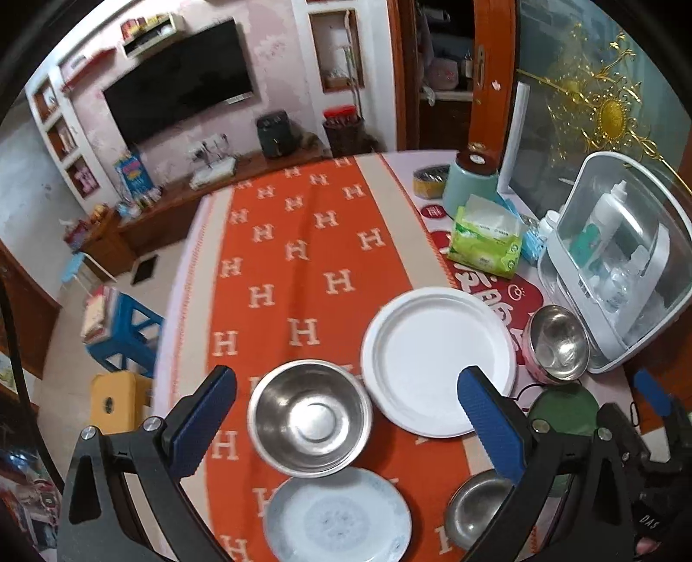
measured distance the point at (243,179) to the point at (408,336) (meters) ... 1.539
the point at (394,256) depth value (meters) ... 0.485
sensor-to-point at (485,225) distance (meters) ... 0.414
